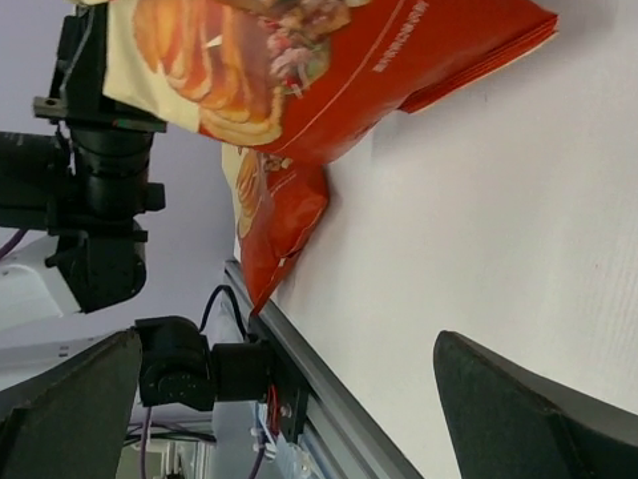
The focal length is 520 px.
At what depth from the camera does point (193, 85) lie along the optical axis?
259 mm

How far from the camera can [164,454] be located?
131.4 centimetres

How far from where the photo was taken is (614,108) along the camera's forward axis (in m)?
0.205

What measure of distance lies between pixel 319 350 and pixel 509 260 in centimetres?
24.0

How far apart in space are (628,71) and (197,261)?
0.702 meters

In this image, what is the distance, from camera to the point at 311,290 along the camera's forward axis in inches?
18.84

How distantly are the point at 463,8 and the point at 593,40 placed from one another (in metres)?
0.056

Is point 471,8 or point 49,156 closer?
point 471,8

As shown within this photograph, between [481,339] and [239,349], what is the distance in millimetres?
331

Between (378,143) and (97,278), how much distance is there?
252 millimetres

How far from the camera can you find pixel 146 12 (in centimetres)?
25.4

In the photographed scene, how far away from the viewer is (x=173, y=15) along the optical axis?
0.242m

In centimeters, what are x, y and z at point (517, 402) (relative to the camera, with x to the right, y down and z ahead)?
(3.7, 3.0, 9.6)

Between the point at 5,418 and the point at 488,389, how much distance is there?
9.2cm

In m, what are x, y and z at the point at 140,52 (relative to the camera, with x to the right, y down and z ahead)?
(-0.092, -0.095, 0.267)

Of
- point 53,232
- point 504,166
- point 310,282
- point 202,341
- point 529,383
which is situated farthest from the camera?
point 202,341

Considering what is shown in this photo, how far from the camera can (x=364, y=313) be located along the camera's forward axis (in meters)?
0.379

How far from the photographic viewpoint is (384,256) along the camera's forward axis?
358mm

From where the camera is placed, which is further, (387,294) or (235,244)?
(235,244)

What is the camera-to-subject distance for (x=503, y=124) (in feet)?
0.856

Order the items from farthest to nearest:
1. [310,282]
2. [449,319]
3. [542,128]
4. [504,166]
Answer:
[310,282], [449,319], [504,166], [542,128]

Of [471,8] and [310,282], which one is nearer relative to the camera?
[471,8]

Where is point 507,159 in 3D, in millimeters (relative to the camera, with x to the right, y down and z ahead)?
(90, -38, 257)
